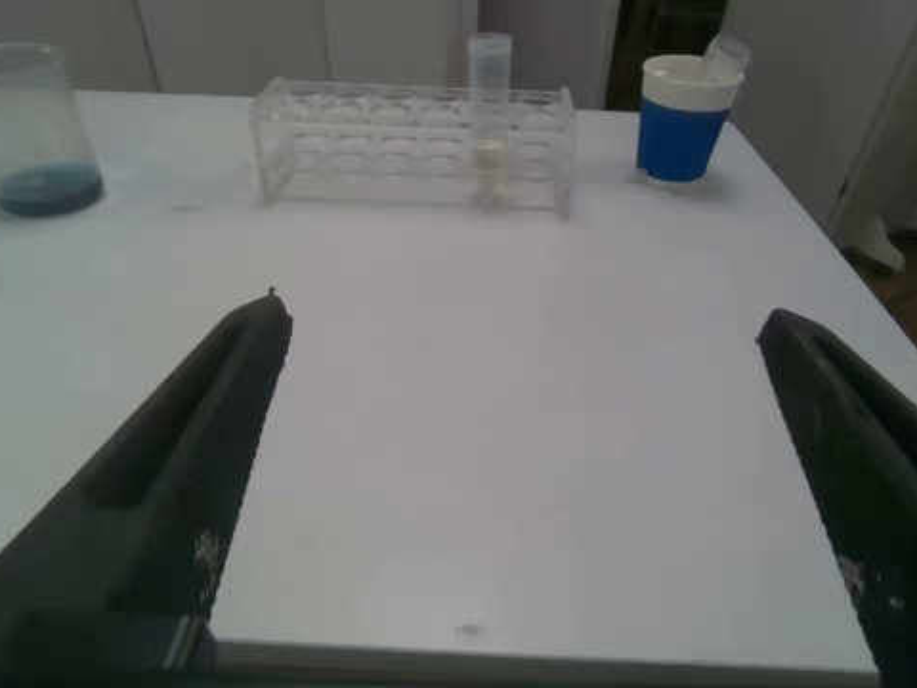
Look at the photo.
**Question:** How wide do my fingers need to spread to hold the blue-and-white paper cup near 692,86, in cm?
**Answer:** 6.3 cm.

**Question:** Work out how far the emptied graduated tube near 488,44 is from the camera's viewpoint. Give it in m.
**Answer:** 0.424 m.

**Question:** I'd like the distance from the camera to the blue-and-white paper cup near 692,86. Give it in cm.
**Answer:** 46.3 cm.

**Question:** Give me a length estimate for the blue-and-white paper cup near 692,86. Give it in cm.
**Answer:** 9.8 cm.

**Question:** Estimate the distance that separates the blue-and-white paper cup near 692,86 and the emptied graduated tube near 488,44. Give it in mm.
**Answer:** 160 mm.

